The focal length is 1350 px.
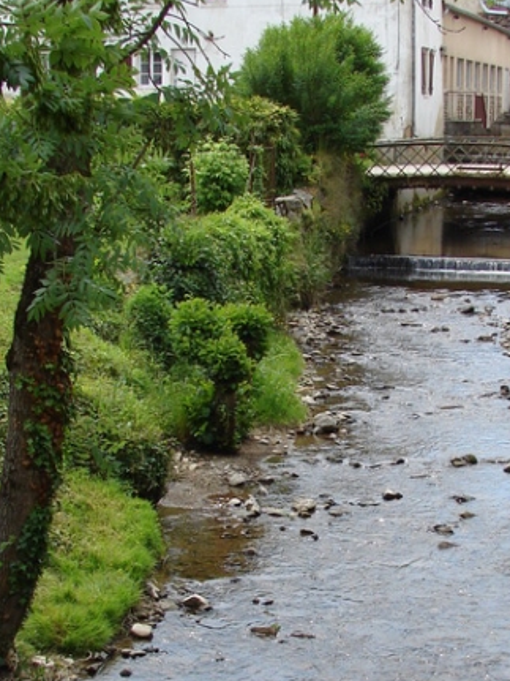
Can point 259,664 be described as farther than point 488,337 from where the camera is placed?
No

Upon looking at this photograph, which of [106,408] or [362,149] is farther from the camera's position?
[362,149]

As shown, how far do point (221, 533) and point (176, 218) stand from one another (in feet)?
17.4

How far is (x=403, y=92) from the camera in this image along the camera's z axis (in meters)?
44.1

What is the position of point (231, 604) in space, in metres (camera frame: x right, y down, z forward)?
(-0.18, 2.00, 10.15)

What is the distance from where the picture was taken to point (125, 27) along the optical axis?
667cm

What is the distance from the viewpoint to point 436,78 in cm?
5052

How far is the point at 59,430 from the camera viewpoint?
7915 mm

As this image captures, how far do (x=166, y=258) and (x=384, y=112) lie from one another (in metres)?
16.6

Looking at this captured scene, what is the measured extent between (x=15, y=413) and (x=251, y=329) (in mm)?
8336

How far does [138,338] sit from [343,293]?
42.3 feet

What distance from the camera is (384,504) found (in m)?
12.7

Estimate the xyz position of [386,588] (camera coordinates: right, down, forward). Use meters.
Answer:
(1.02, 1.93, 10.36)

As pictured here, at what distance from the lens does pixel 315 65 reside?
3000 cm

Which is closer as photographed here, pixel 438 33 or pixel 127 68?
pixel 127 68

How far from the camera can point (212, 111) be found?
7.38 metres

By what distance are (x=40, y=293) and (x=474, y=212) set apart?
38237 millimetres

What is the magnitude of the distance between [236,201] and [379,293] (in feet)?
23.6

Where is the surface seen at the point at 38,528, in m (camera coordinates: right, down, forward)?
(-1.28, 1.11, 7.95)

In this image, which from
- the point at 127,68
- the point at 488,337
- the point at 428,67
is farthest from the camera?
the point at 428,67

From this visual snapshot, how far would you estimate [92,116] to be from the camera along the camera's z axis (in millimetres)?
5951

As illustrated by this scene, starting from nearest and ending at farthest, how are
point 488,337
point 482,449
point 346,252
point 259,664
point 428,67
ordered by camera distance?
point 259,664
point 482,449
point 488,337
point 346,252
point 428,67

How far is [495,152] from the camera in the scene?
3717 cm
